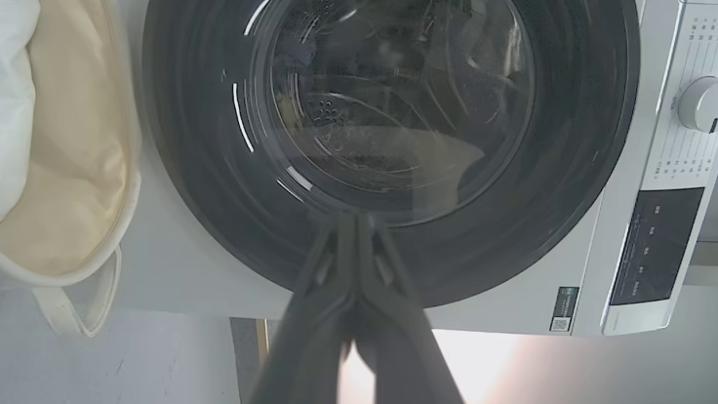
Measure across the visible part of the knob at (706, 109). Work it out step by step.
True span ≈ 5.1 cm
Endpoints: (699, 131), (717, 78)
Apparent span = √((717 - 699)² + (131 - 78)²) = 56 px
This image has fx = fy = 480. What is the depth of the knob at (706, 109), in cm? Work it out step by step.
Depth = focal length × true span / apparent span = 480 × 5.1 / 56 = 43.7 cm
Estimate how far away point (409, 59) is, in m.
0.513
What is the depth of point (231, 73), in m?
0.497
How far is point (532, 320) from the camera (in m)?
0.578
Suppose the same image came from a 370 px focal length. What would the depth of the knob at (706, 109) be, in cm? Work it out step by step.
Depth = focal length × true span / apparent span = 370 × 5.1 / 56 = 33.7 cm
